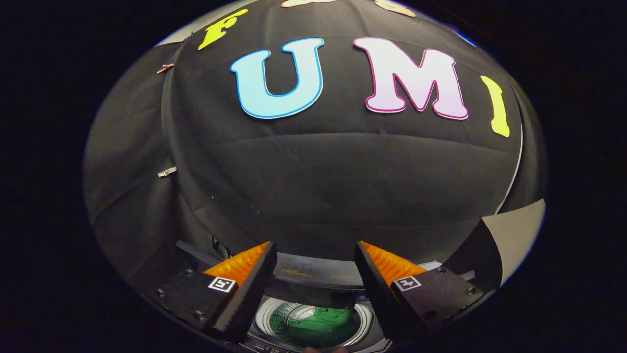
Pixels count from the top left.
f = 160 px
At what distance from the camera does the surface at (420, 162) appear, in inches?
16.3 in
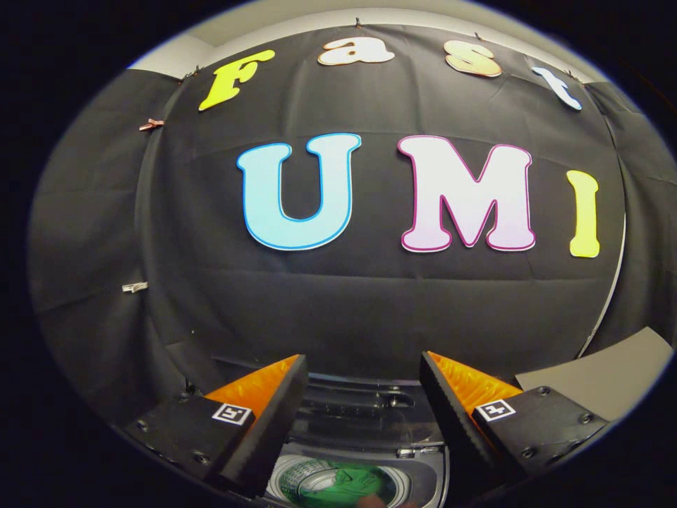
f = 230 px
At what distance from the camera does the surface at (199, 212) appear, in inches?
23.5 in
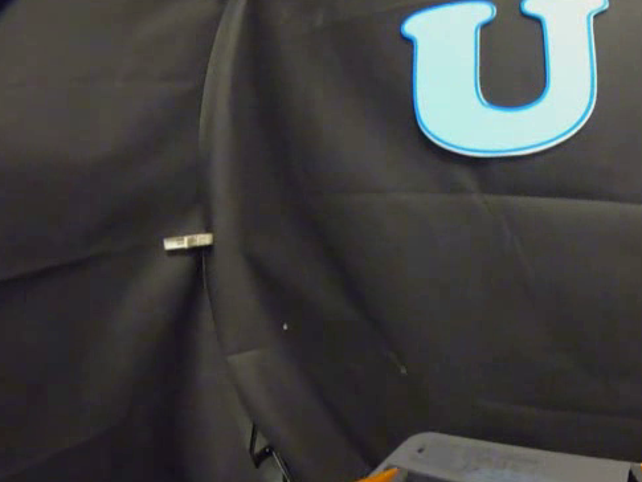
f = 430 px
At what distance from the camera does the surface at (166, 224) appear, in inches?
36.0 in
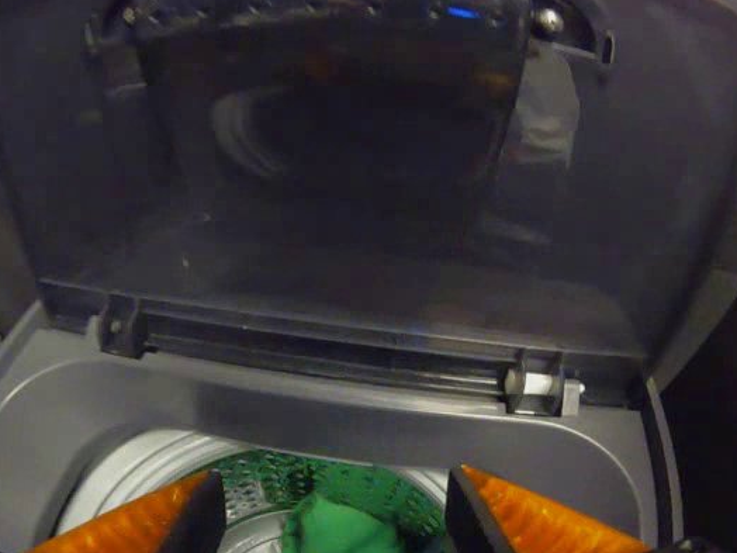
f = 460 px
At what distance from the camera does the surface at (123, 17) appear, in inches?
5.1 in
